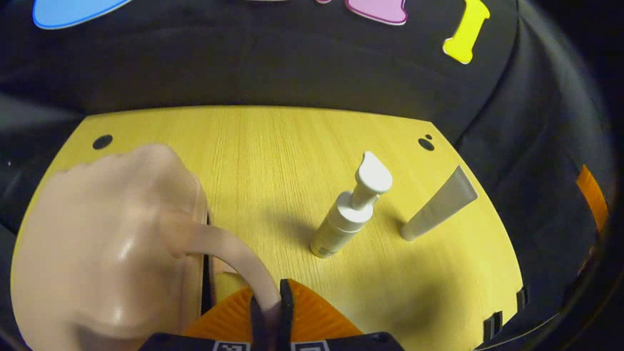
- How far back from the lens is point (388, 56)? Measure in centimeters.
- Close to 45.1 centimeters.
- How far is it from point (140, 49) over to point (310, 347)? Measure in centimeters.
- My estimate is 53.8 centimeters.
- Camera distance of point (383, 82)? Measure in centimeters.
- Estimated at 52.6 centimeters.
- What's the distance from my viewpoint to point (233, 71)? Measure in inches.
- 16.4 inches from the camera.
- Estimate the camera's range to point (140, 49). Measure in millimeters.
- The depth is 288 millimeters.
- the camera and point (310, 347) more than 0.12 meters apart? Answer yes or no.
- No.
